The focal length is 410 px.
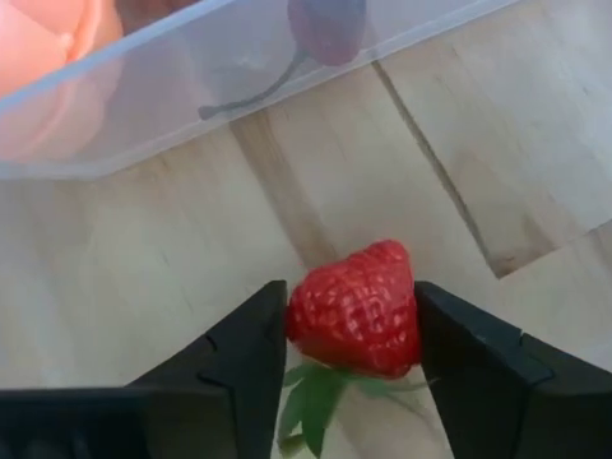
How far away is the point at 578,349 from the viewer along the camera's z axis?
10.3 cm

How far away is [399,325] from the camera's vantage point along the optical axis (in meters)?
0.093

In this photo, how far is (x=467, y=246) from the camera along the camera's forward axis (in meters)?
0.108

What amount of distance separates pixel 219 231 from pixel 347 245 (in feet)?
0.120

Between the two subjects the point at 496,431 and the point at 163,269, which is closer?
the point at 496,431

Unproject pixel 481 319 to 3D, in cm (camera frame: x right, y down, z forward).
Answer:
(3.5, 1.8, 8.0)

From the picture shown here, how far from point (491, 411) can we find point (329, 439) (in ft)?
0.191

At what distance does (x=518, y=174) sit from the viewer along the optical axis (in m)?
0.106

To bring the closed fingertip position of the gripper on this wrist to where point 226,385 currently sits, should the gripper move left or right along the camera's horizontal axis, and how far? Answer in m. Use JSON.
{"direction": "left", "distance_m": 0.026}

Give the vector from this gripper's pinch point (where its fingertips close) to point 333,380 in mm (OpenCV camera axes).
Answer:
(-7, 22, 3)

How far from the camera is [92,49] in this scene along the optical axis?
0.095 meters

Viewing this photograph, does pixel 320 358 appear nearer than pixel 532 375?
No

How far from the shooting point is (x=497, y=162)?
0.107 m

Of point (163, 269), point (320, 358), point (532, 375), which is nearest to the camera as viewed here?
point (532, 375)

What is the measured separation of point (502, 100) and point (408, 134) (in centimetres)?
2.6

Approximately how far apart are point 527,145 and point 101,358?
0.444 ft

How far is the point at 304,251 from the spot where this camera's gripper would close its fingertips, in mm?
21

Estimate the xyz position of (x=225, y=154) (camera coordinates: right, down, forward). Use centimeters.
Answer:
(-2.3, -2.1, 12.0)

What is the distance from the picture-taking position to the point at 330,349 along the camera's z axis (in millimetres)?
94

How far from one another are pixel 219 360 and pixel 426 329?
51 mm

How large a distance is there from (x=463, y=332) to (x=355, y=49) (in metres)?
0.080

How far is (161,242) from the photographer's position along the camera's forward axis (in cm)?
12.3

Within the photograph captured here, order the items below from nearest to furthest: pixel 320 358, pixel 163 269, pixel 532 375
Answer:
pixel 532 375 < pixel 320 358 < pixel 163 269

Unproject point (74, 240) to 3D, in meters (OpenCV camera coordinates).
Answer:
(-0.070, 0.003, 0.128)

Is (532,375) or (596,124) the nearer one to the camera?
(532,375)

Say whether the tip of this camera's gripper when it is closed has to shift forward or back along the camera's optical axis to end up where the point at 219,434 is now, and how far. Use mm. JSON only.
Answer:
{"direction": "back", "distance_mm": 57}

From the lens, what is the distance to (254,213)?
118mm
